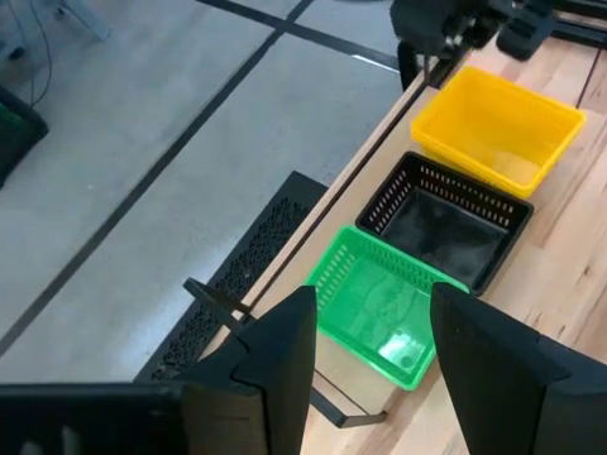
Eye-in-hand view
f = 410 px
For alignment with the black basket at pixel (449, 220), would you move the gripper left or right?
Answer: right
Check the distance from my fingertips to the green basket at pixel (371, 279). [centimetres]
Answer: Roughly 37 cm.
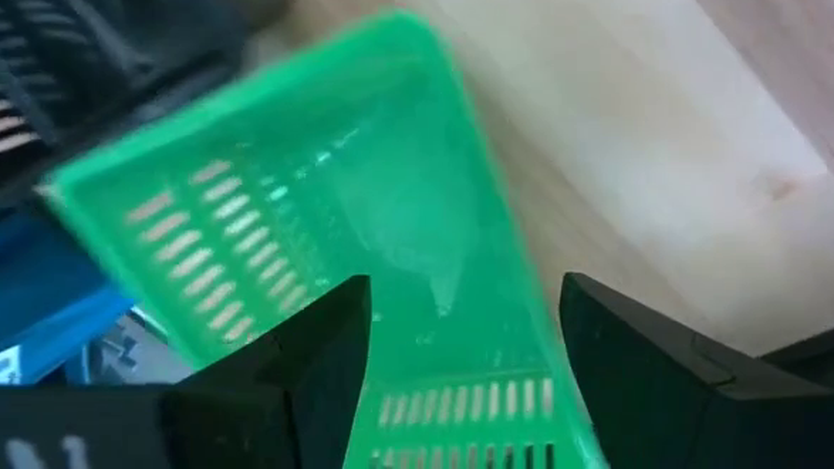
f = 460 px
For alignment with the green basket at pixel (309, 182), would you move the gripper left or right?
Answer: left
